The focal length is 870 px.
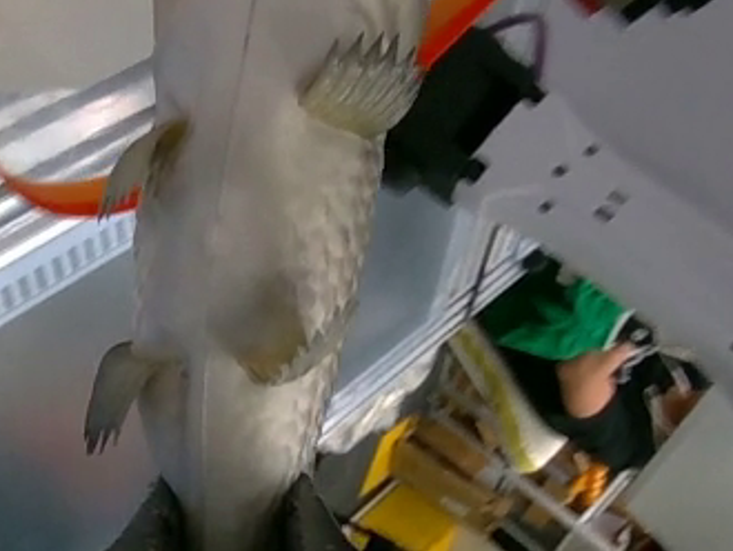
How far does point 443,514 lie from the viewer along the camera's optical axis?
4.268 m

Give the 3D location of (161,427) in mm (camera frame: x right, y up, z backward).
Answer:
(-29, -21, -119)

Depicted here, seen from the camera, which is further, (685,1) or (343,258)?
(685,1)

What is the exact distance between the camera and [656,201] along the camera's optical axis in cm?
44.7

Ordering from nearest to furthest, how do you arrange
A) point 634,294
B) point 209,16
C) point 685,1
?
point 209,16 → point 685,1 → point 634,294

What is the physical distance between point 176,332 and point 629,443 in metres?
1.778

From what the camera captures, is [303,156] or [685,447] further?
[685,447]

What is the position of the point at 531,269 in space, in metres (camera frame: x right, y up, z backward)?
(0.216, 0.007, -1.211)

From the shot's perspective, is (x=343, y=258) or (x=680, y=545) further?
(x=680, y=545)

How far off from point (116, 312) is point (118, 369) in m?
0.447

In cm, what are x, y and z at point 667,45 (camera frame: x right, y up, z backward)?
(23.1, 17.8, -73.8)

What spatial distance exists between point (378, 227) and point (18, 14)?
0.436 metres

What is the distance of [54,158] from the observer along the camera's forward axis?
0.432 metres

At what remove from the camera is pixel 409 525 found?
427.3cm

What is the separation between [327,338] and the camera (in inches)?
4.70

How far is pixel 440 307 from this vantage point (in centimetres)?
102.7

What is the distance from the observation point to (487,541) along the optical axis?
4.190 m

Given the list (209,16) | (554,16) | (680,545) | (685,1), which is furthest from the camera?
(680,545)

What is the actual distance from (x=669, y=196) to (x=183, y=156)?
1.243 ft

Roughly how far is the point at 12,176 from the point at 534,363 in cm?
137.9

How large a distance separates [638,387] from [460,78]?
1428 millimetres

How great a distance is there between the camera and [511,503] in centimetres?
411.2

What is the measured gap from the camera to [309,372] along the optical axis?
0.395 ft
